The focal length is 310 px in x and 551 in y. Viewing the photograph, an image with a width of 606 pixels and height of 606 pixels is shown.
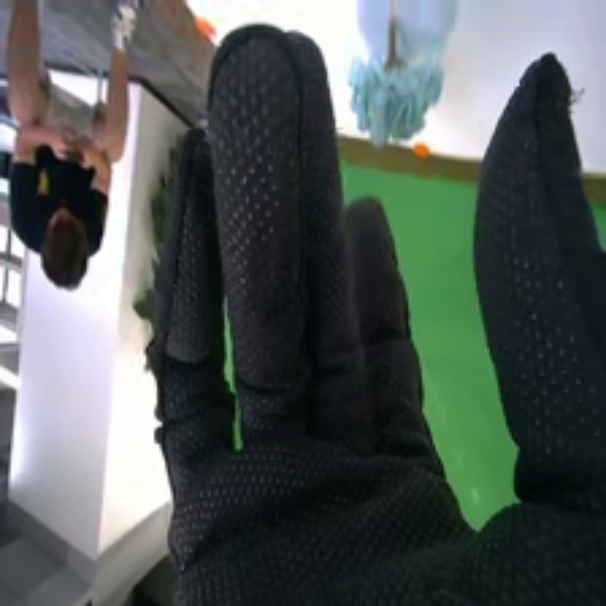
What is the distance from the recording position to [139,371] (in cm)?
290.5

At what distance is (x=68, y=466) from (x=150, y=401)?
0.722m

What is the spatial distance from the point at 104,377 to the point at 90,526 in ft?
2.544

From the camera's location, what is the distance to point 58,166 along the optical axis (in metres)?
1.807

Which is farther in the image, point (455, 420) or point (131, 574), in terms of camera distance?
point (131, 574)

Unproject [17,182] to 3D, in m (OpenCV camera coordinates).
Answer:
(-1.649, -0.382, 1.735)

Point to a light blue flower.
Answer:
[393, 98]

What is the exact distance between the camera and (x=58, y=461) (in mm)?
2785

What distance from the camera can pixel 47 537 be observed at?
9.194 ft

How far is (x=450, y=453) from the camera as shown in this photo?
1.028m

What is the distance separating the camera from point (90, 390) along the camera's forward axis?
8.911ft

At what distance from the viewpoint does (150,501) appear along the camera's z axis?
3245 mm

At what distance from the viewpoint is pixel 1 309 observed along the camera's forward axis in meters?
3.637

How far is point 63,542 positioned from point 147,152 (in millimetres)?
2142

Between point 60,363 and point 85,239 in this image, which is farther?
point 60,363

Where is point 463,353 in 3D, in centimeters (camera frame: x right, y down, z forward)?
(52.5, 9.7, 101.2)

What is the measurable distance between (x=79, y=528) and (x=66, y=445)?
44.5 centimetres

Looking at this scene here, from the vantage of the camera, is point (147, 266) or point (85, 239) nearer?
point (85, 239)
